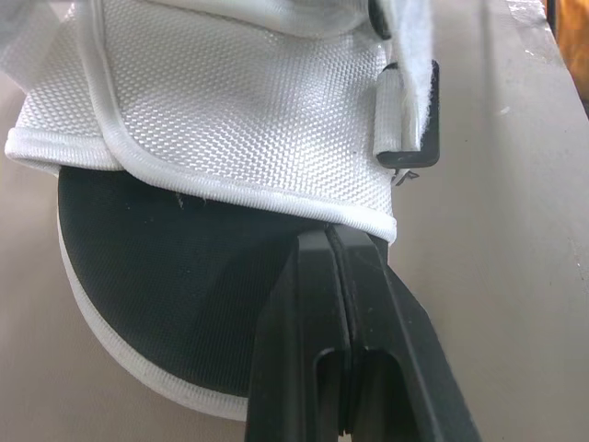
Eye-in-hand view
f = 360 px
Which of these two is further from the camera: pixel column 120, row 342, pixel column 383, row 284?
Pixel column 120, row 342
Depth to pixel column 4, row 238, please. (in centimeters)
12.4 cm
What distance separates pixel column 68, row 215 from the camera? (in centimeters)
9.4 cm
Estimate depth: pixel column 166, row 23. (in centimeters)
9.8 cm
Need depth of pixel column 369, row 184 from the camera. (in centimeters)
10.0 cm
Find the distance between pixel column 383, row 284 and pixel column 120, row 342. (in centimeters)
6.4 cm
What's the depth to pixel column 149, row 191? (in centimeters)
9.6 cm
